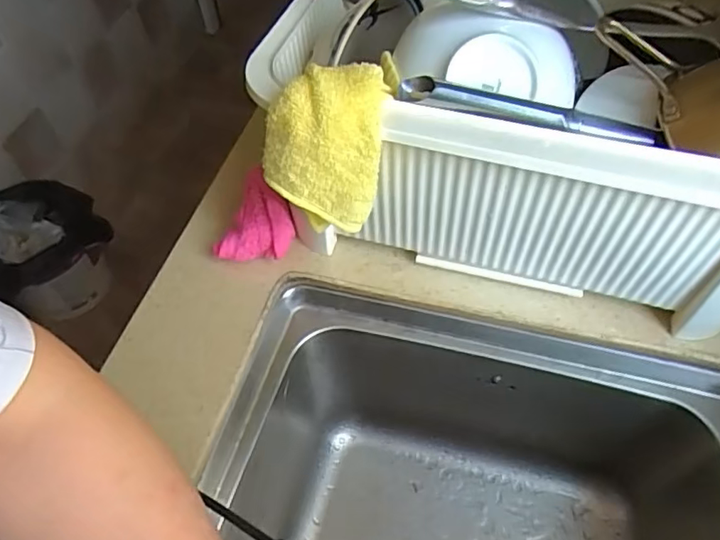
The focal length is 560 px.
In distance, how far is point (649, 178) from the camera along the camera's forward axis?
0.342 meters

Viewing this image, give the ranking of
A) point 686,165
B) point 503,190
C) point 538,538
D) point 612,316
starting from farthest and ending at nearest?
point 538,538, point 612,316, point 503,190, point 686,165

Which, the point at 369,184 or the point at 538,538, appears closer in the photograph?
the point at 369,184

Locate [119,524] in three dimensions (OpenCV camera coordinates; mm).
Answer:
(-107, 113, 252)

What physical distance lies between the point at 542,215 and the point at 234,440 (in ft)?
0.991

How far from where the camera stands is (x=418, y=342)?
0.514 m

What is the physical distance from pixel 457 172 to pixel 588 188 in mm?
87

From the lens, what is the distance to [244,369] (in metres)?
0.486

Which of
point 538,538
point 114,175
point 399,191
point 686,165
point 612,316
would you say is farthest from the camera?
point 114,175

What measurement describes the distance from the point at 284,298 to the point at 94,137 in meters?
1.630

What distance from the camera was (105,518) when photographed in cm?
25.1

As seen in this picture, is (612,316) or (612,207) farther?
(612,316)

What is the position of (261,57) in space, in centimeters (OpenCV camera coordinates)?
(-7.2, -15.7, 41.6)

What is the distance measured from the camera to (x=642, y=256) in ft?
1.328

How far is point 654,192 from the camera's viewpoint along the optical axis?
1.123 feet

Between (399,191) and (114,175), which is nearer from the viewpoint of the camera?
(399,191)

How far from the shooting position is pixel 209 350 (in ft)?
1.611

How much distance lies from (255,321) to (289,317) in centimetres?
3.1

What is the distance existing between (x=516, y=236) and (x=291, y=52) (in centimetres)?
23.4

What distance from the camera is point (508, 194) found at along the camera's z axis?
0.389m

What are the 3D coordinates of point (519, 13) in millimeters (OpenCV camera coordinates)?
(112, -180, 388)

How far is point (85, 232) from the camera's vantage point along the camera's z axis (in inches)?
56.50

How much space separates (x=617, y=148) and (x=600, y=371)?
217 millimetres
